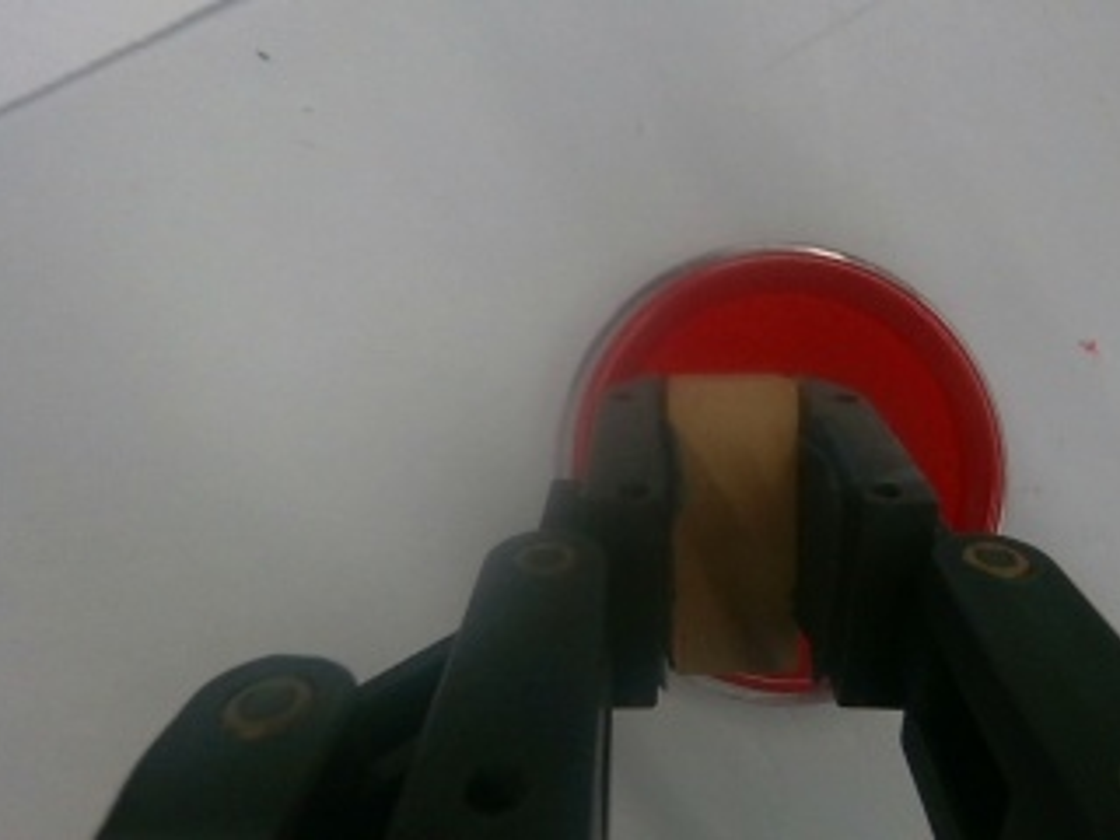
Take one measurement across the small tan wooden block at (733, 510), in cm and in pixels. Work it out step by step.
Real span ≈ 3.7 cm
Edges: (733, 379), (733, 670)
Span in pixels = 670 - 379 = 291 px
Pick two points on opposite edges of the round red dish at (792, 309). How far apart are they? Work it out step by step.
Real span ≈ 7.2 cm
Edges: (595, 344), (993, 405)
Span in pixels = sqrt((993 - 595)^2 + (405 - 344)^2) = 403 px
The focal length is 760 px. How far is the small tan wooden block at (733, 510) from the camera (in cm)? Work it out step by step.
Depth = focal length * real span / span in pixels = 760 * 3.7 / 291 = 9.7 cm
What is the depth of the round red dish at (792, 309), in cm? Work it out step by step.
Depth = focal length * real span / span in pixels = 760 * 7.2 / 403 = 13.6 cm
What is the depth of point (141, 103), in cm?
13.9
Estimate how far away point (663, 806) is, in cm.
13.7
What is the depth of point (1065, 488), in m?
0.15
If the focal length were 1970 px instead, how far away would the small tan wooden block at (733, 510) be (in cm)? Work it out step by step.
Depth = focal length * real span / span in pixels = 1970 * 3.7 / 291 = 25.0 cm
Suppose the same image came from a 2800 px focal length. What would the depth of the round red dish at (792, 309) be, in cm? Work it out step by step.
Depth = focal length * real span / span in pixels = 2800 * 7.2 / 403 = 50.0 cm
